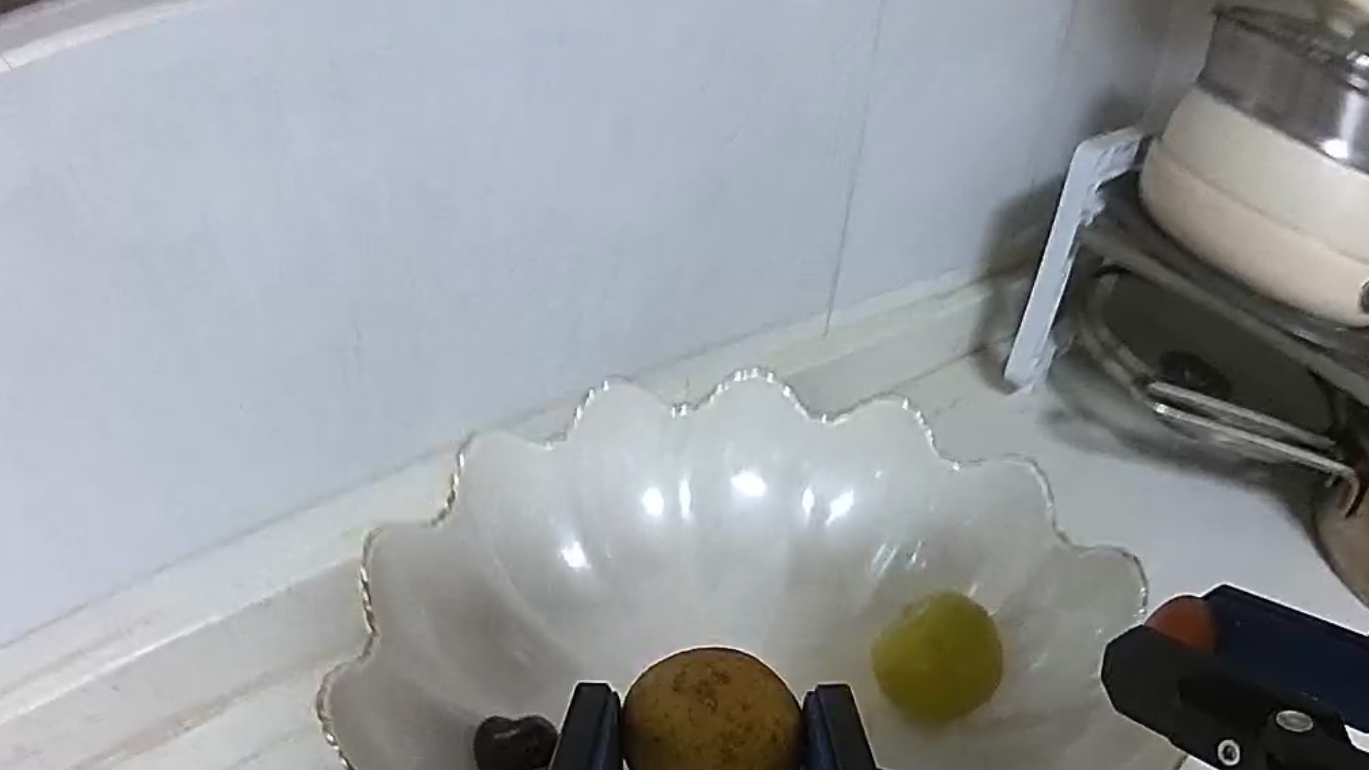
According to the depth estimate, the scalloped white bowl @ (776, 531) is 35.6 cm from the camera.
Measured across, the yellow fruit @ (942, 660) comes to 4.7 cm.
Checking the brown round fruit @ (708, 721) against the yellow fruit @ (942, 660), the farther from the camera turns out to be the yellow fruit.
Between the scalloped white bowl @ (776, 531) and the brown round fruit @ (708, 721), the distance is 24.6 cm.
